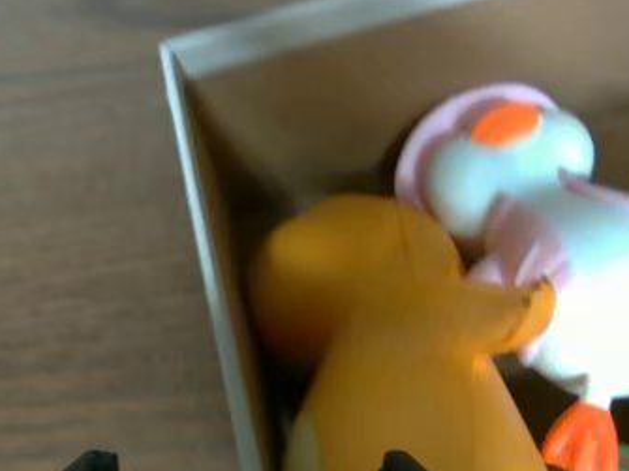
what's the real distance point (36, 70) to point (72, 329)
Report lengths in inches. Roughly 5 inches.
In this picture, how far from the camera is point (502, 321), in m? Estimated at 0.13 meters.
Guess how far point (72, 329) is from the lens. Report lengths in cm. 23 centimeters, roughly.
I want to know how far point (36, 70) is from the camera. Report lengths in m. Looks like 0.28 meters.
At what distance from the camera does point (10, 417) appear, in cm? Roughly 22 centimeters from the viewpoint.
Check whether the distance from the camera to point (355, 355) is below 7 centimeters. no
